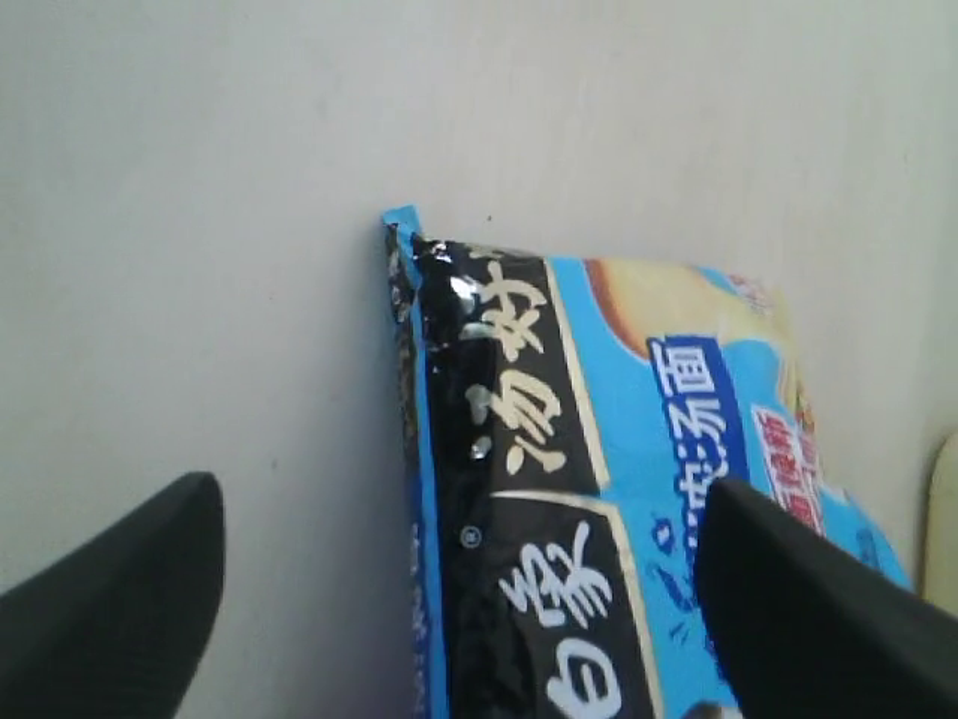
Give the pixel coordinates of a blue foil bag.
(629, 451)
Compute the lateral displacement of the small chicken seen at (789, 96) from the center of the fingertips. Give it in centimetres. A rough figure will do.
I can't answer that: there isn't a small chicken in the photo.
